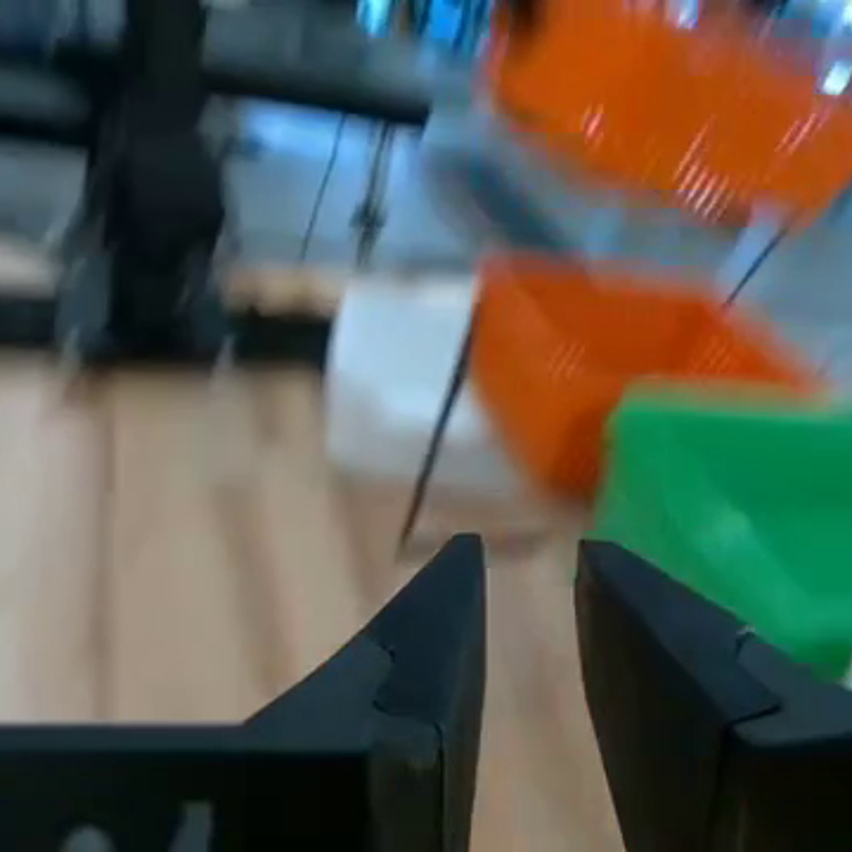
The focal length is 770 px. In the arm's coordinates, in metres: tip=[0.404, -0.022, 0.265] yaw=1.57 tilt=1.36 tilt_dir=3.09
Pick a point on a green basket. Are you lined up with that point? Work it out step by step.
Green basket: at (794, 507)
Spot straight below the gripper: below the image
Gap right in the image ≈ 0.167 m
Gap up in the image ≈ 0.191 m
Image right, in the arm's axes = (cos(yaw), sin(yaw)) = (cos(1.57), sin(1.57)) = (0.001, 1.000)
Image up, in the arm's axes = (-sin(yaw), cos(yaw)) = (-1.000, 0.001)
Move = gap right × image right + gap up × image up = 0.167 × (0.001, 1.000) + 0.191 × (-1.000, 0.001) = (-0.191, 0.167) m
Target = tip + move = (0.404, -0.022) + (-0.191, 0.167) = (0.213, 0.145) m
Distance to move = √((-0.191)² + 0.167²) = 0.254 m
Lined up (within 0.02 m)? 0.254 ≥ 0.02, so no
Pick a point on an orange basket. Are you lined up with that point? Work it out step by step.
Orange basket: at (595, 327)
Spot straight below the gripper: below the image
Gap right in the image ≈ 0.081 m
Gap up in the image ≈ 0.297 m
Image right, in the arm's axes = (cos(yaw), sin(yaw)) = (cos(1.57), sin(1.57)) = (0.001, 1.000)
Image up, in the arm's axes = (-sin(yaw), cos(yaw)) = (-1.000, 0.001)
Move = gap right × image right + gap up × image up = 0.081 × (0.001, 1.000) + 0.297 × (-1.000, 0.001) = (-0.297, 0.081) m
Target = tip + move = (0.404, -0.022) + (-0.297, 0.081) = (0.107, 0.059) m
Distance to move = √((-0.297)² + 0.081²) = 0.308 m
Lined up (within 0.02 m)? 0.308 ≥ 0.02, so no
